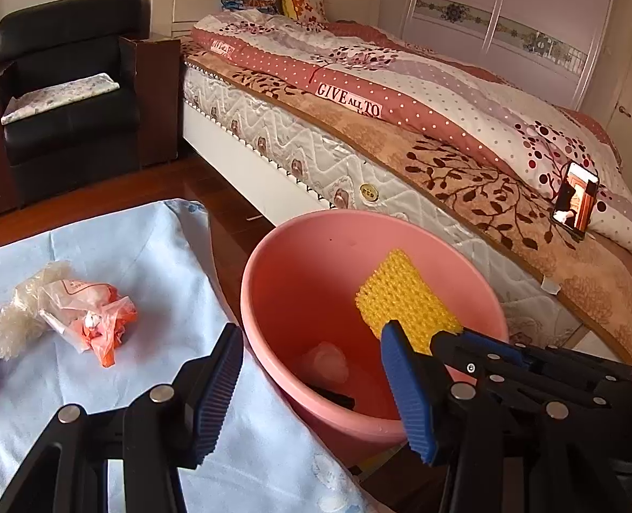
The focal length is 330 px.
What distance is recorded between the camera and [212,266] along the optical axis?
11.38 inches

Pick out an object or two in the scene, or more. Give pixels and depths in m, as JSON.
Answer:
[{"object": "black armchair", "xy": [76, 131], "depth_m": 0.898}, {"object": "bed", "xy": [424, 123], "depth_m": 0.578}, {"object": "blue cloth table", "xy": [144, 269], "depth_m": 0.270}, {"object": "phone", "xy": [575, 201], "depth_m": 0.464}, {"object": "bucket", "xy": [311, 258], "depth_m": 0.338}]

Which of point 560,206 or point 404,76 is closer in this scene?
point 560,206

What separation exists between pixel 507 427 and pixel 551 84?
283.5 cm

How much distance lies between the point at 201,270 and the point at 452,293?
24.3 centimetres

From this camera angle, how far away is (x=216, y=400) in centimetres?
8.7

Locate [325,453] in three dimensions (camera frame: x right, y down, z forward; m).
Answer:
(0.006, 0.121, 0.179)

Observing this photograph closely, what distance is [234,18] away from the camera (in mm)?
1172

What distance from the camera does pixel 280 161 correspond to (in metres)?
0.838

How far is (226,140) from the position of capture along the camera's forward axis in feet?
3.363

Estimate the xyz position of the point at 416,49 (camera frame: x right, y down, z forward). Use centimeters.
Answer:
(62.9, -128.4, 170.9)

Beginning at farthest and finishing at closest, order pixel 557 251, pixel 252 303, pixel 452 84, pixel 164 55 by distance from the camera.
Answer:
pixel 164 55
pixel 452 84
pixel 557 251
pixel 252 303

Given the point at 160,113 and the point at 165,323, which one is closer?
the point at 165,323

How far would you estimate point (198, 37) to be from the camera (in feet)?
3.698

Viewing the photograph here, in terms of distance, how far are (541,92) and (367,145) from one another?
2.353 meters

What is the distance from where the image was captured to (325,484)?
166 mm

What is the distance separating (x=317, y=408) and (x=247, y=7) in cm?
191.6

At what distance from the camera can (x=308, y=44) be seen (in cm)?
92.5
